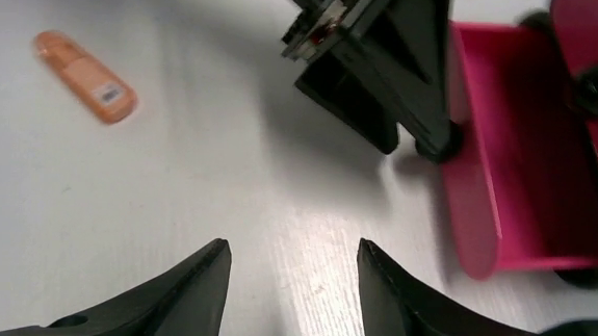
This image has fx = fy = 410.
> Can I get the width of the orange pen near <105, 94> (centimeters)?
2.7 cm
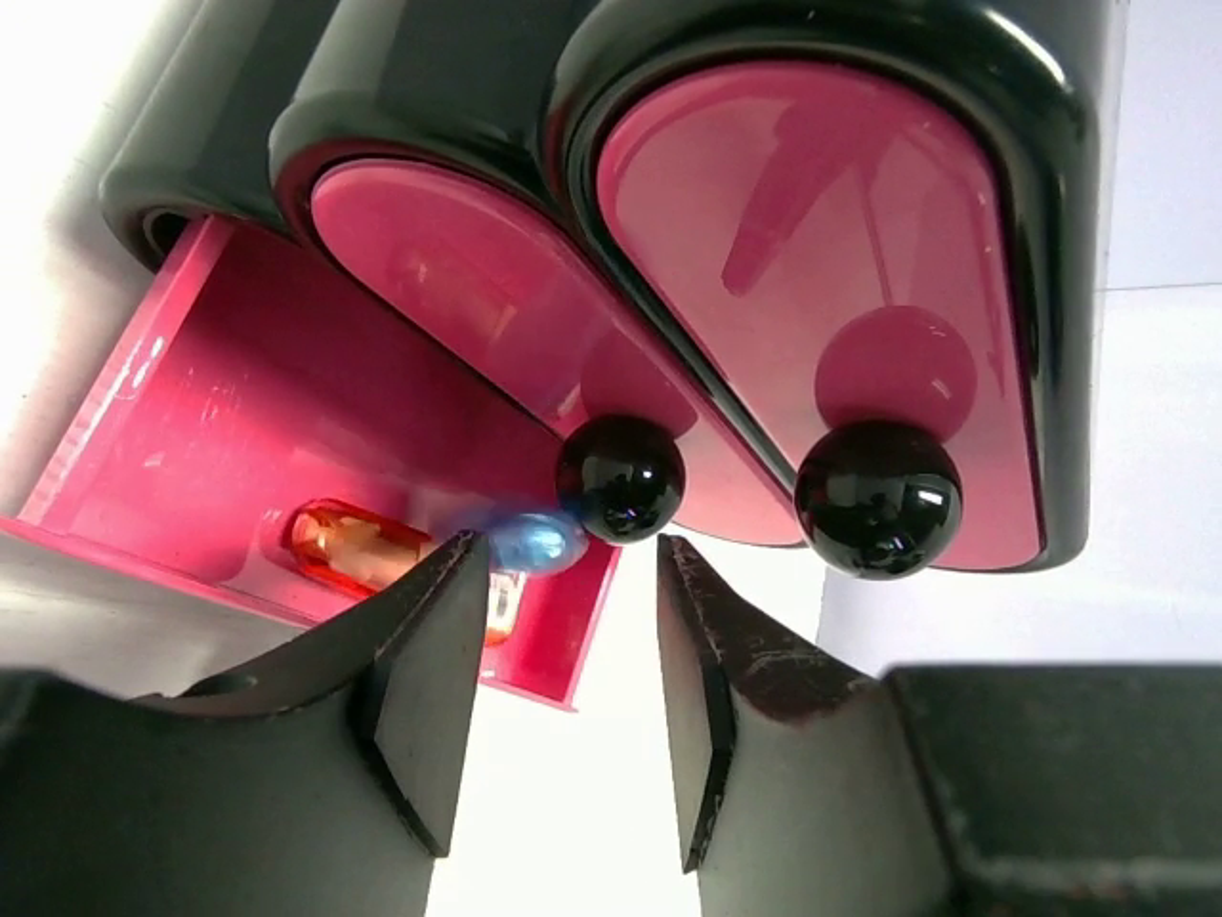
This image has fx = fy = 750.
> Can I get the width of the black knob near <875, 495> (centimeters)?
3.0 cm
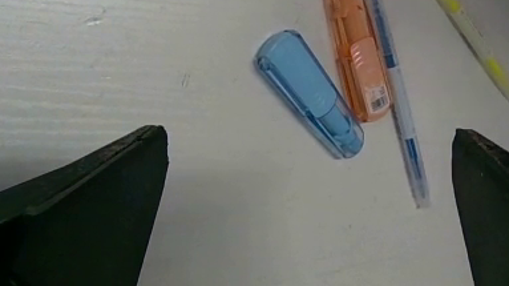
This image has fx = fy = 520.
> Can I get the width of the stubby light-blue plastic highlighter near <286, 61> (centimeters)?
2.6 cm
